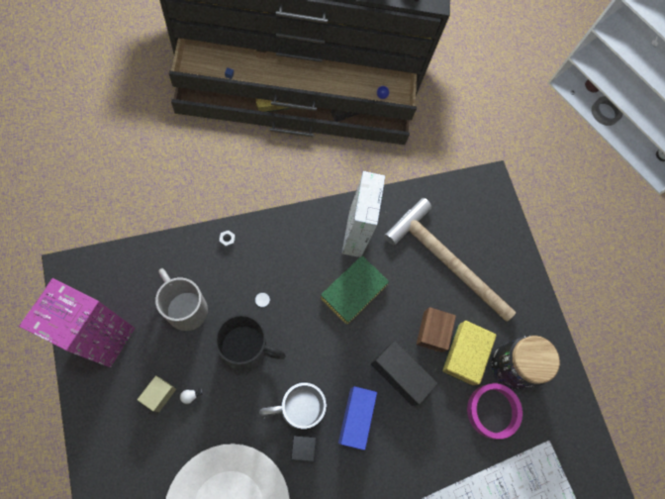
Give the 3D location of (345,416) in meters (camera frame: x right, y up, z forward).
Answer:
(0.023, -0.284, 0.933)

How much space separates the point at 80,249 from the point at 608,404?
5.053ft

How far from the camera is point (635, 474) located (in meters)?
1.609

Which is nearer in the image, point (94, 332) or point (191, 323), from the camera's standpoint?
point (94, 332)

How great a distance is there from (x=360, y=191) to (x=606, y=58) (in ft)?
4.818

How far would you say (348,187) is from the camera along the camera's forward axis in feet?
5.926

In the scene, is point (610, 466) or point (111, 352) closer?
point (111, 352)

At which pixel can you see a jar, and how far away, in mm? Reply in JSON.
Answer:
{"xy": [525, 362], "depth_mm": 906}

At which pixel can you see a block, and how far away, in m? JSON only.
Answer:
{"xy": [156, 394], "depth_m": 0.890}

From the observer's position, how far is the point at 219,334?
895 mm

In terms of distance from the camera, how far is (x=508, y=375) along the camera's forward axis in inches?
37.11

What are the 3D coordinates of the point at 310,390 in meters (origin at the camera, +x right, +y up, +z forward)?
(-0.038, -0.242, 0.941)

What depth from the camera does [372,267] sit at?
1.017 metres

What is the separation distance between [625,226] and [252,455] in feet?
5.101

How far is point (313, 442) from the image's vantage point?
90.2cm

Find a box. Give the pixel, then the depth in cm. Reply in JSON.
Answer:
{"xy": [77, 324], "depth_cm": 75.4}

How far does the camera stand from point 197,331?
3.196 ft

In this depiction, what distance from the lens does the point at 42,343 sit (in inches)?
61.49

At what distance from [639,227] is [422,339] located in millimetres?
1302

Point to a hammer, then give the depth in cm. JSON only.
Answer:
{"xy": [445, 256], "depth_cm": 103.9}
